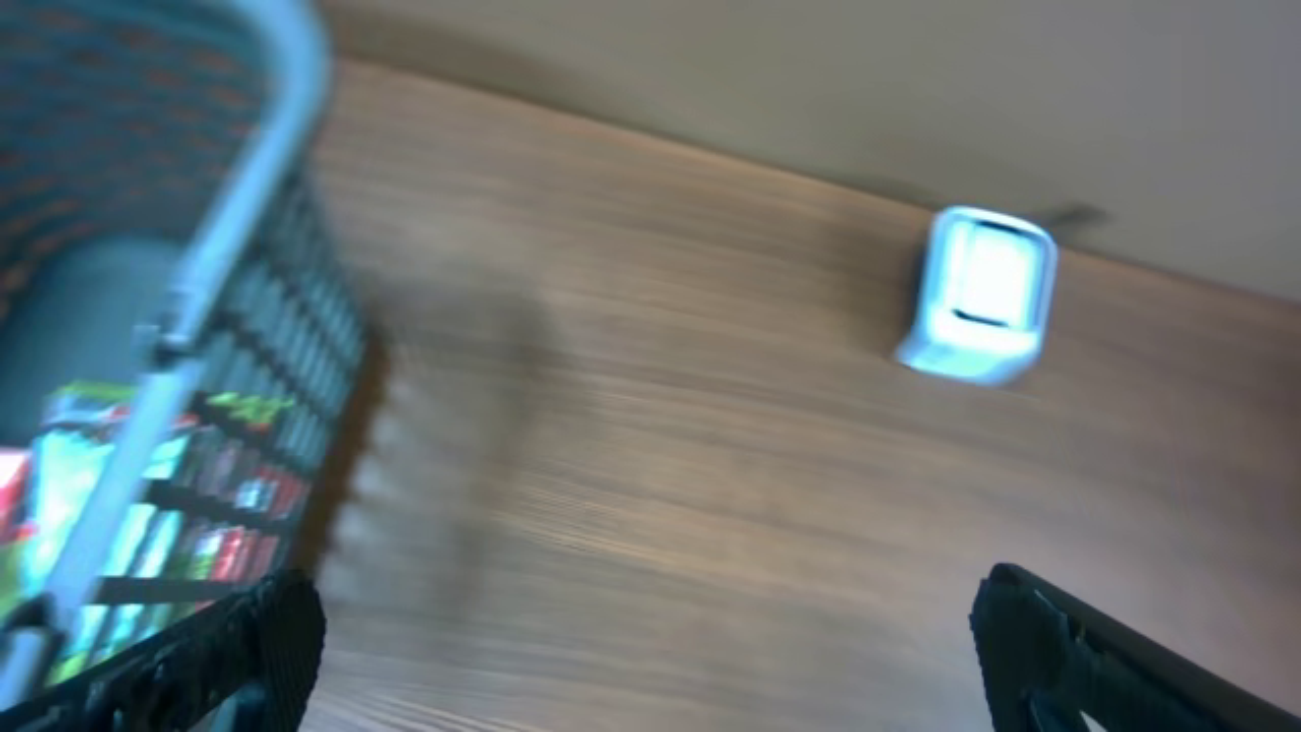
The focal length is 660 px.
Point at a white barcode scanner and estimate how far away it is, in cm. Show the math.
Position in the image: (972, 342)
Opposite edges: (961, 378), (1006, 215)
Size in the image = √((1006 − 961)² + (378 − 215)²) = 169 px
True size ≈ 13.9 cm
Depth = focal length × true size / size in the image = 660 × 13.9 / 169 = 54.3 cm
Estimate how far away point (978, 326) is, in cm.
52.7
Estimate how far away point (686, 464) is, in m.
0.521
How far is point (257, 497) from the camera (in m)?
0.365
